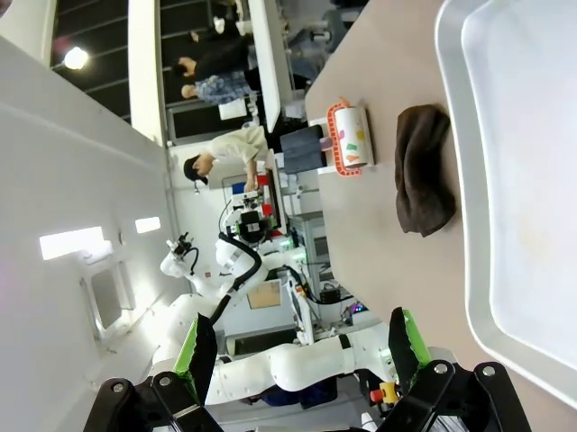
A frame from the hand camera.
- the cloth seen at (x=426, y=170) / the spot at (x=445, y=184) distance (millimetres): 30
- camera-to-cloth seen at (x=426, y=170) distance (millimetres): 373
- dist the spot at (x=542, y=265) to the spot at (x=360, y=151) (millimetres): 382
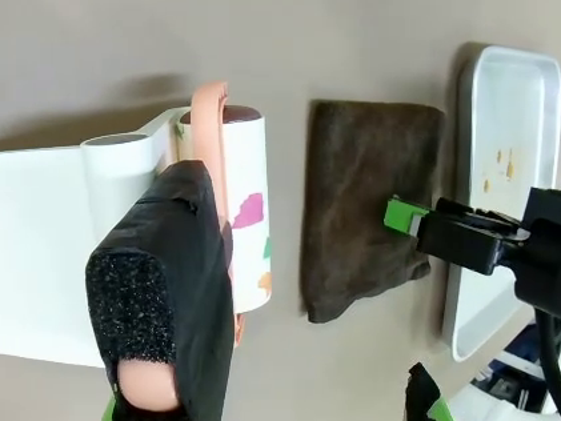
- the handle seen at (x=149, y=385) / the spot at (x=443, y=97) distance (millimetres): 406
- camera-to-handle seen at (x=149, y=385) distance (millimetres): 111
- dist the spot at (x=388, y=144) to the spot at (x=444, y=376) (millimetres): 373
